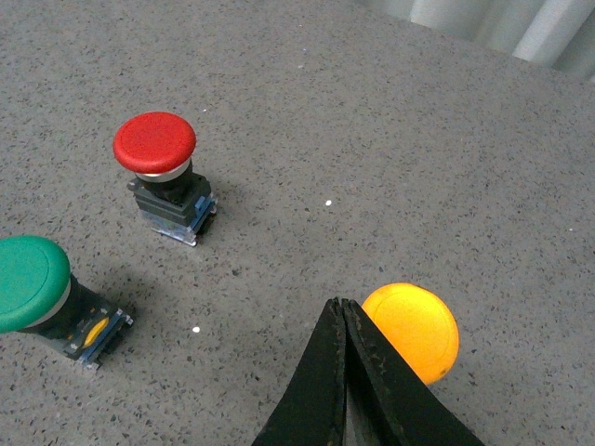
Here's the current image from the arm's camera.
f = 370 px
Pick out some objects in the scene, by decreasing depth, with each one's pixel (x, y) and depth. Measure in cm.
red push button: [153, 142]; 17.7 cm
yellow round button: [93, 334]; 17.0 cm
green push button: [34, 270]; 14.3 cm
yellow round button: [414, 320]; 14.2 cm

